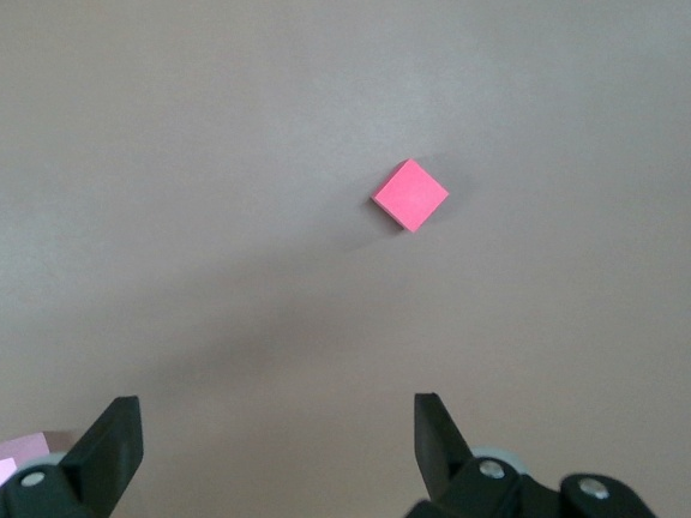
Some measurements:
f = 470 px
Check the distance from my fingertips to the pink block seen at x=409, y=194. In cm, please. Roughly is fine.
38 cm.
